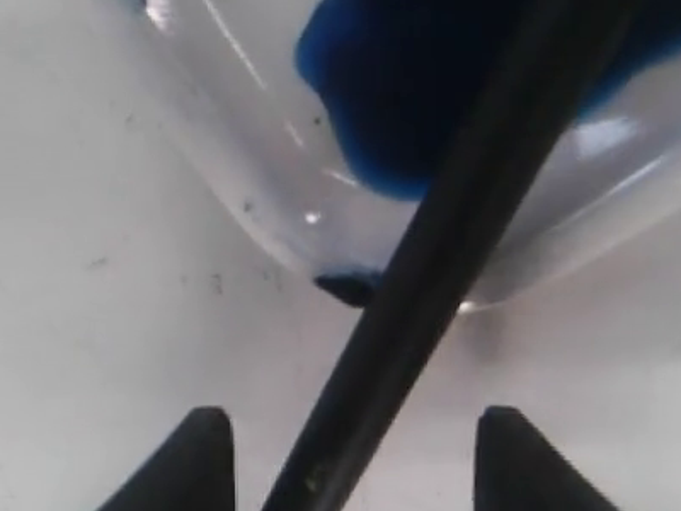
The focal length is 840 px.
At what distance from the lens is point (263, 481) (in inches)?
5.84

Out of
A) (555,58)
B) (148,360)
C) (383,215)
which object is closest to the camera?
(555,58)

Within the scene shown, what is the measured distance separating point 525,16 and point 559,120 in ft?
0.05

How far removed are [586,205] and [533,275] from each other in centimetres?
1.2

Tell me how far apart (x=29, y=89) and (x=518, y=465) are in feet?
0.30

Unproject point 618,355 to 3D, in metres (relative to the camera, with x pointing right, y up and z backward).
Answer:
(0.042, -0.015, -0.128)

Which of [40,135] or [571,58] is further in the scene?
[40,135]

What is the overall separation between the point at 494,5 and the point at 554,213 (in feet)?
0.10

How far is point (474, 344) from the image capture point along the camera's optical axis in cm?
13.2

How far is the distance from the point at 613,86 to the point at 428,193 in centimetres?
2.9

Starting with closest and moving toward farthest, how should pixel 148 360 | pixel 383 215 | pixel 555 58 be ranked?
pixel 555 58 < pixel 383 215 < pixel 148 360

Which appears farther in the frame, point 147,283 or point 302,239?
point 147,283

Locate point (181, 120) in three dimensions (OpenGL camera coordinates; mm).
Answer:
(-23, 19, -120)

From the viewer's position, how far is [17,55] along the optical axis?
131 mm

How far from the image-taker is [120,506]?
89mm

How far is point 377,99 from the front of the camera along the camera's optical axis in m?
0.12

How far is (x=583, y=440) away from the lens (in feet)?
0.44

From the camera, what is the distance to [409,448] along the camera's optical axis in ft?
0.46

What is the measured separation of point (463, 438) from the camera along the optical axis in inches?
5.42

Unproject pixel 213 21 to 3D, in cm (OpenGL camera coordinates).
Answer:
(-1.8, 3.3, -11.9)

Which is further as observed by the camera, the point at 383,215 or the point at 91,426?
the point at 91,426

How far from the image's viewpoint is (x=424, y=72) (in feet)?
0.39

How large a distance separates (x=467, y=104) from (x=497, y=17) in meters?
0.01
